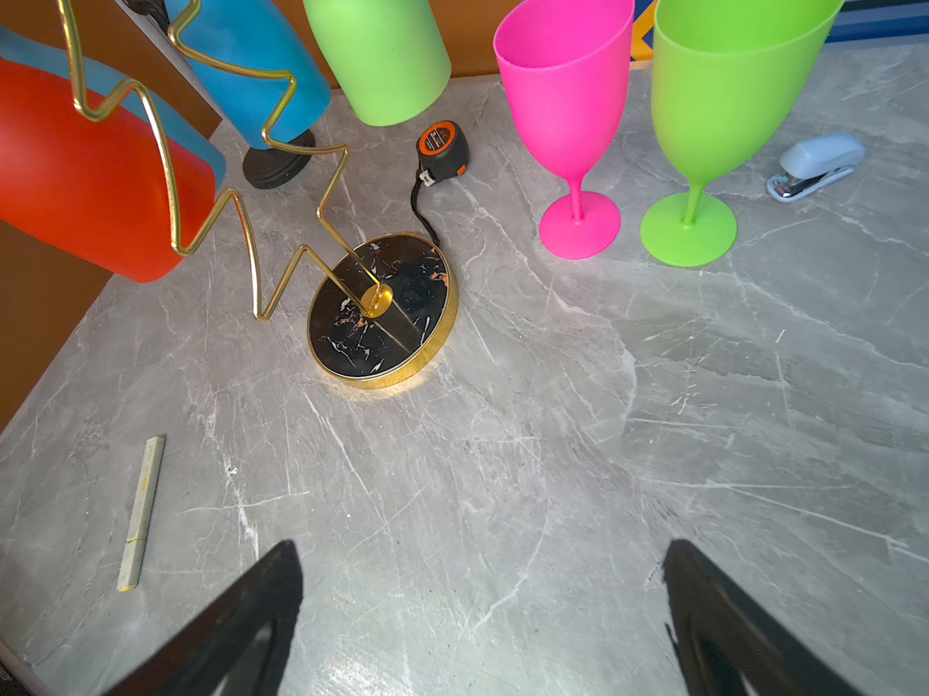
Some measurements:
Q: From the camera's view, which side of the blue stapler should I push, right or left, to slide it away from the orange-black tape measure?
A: Left.
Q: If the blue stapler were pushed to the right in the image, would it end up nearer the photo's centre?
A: No.
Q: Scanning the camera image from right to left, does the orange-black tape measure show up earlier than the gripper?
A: No.
